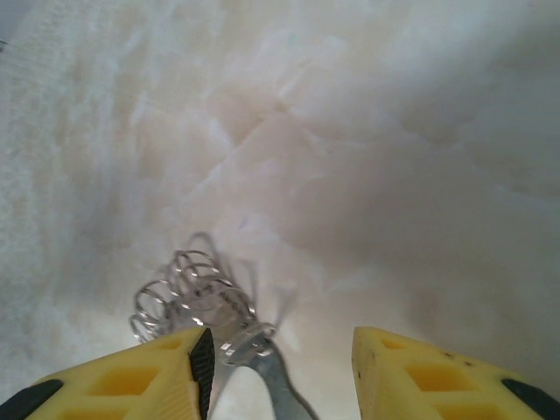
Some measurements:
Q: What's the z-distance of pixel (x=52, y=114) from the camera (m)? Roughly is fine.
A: 0.35 m
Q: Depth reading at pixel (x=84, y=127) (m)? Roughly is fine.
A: 0.29 m
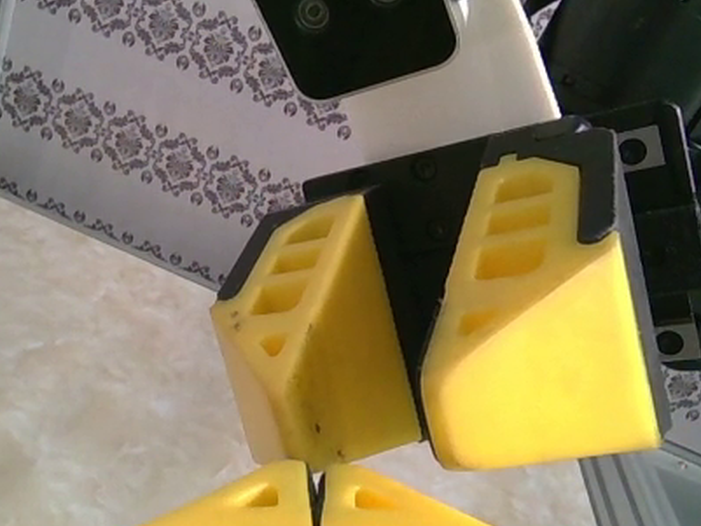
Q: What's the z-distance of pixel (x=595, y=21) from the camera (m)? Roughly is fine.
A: 0.21 m
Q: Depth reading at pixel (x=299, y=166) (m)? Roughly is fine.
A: 0.72 m
